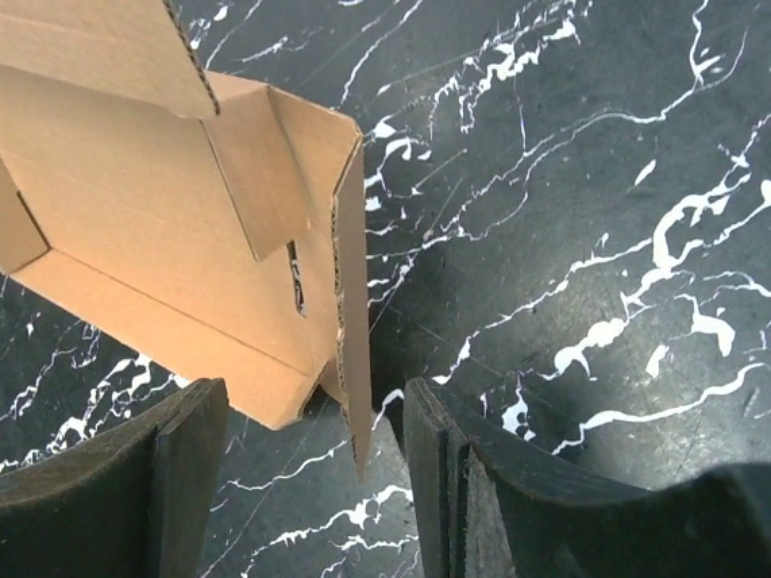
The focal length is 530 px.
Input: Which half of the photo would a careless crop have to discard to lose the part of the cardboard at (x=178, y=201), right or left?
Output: Left.
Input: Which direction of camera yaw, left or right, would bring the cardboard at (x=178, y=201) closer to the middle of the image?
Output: Left.
